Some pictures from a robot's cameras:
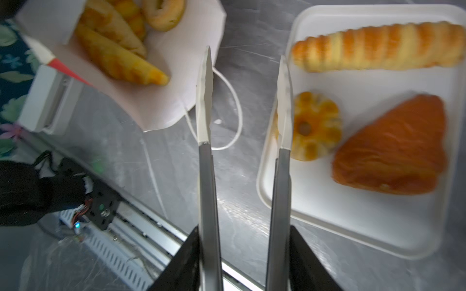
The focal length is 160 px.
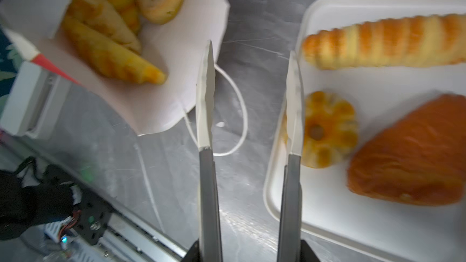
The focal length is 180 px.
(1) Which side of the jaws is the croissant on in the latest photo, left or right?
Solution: Right
